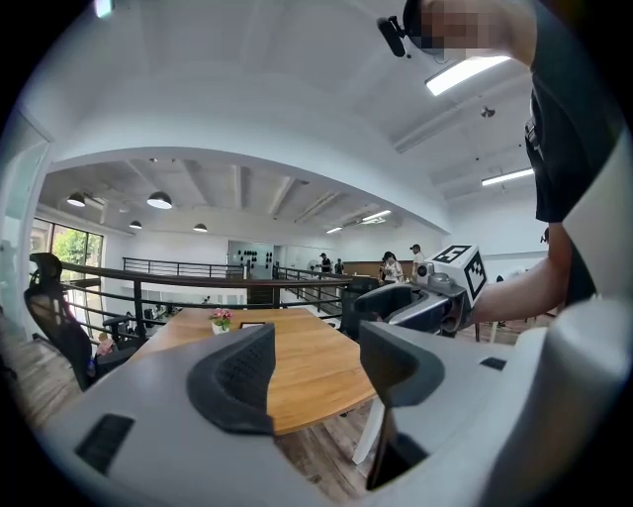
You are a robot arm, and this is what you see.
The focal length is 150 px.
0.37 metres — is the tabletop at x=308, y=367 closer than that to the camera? no
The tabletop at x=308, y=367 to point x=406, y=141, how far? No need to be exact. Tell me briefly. My estimate is 3.4 metres.
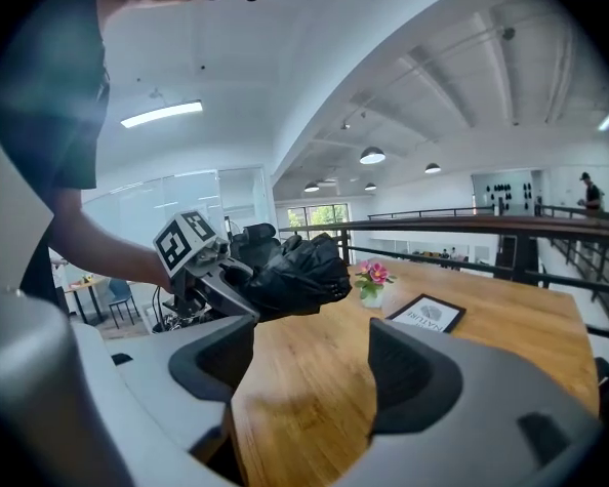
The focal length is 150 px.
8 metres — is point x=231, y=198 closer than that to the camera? yes
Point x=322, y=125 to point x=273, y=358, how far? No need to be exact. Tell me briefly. My estimate is 2.1 metres.
